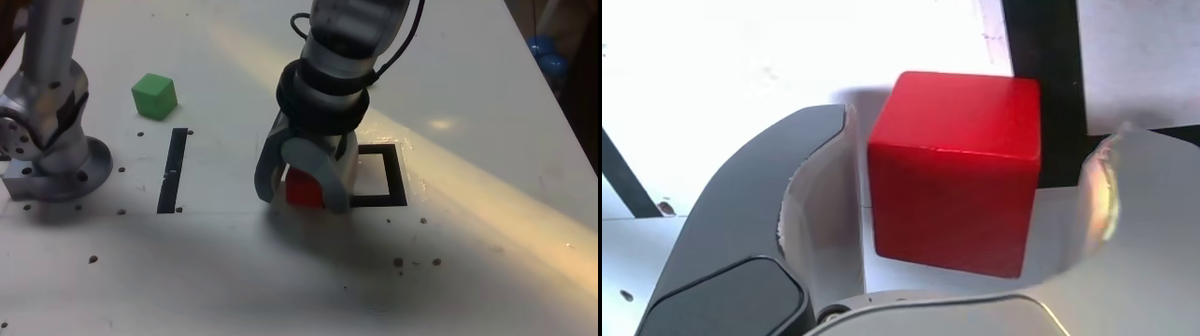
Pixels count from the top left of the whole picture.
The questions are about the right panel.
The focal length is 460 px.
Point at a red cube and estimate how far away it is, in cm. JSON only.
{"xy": [953, 173], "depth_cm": 11.0}
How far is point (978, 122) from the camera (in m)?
0.12
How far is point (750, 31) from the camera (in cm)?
15.0
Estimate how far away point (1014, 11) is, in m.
0.12
